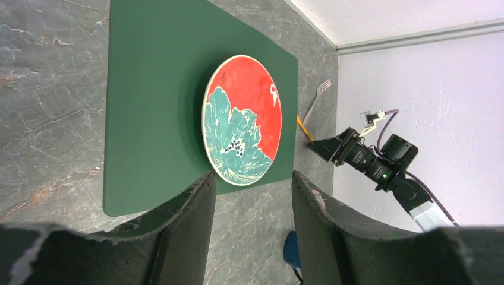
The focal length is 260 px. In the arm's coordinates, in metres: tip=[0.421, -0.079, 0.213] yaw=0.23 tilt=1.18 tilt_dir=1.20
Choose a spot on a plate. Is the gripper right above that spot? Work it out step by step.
Plate: pixel (242, 107)
Spot straight below the gripper: (98, 160)
Error right in the picture: about 0.226 m
Error up in the picture: about 0.075 m
Picture right, in the arm's axes = (cos(yaw), sin(yaw)) = (cos(0.23), sin(0.23)) = (0.974, 0.228)
Picture up, in the arm's axes = (-sin(yaw), cos(yaw)) = (-0.228, 0.974)
Move = error right * picture right + error up * picture up = 0.226 * (0.974, 0.228) + 0.075 * (-0.228, 0.974) = (0.203, 0.125) m
Target = tip + move = (0.421, -0.079) + (0.203, 0.125) = (0.624, 0.046) m
Distance to move = sqrt(0.203^2 + 0.125^2) = 0.238 m
Lined up (within 0.02 m)? 0.238 >= 0.02, so no
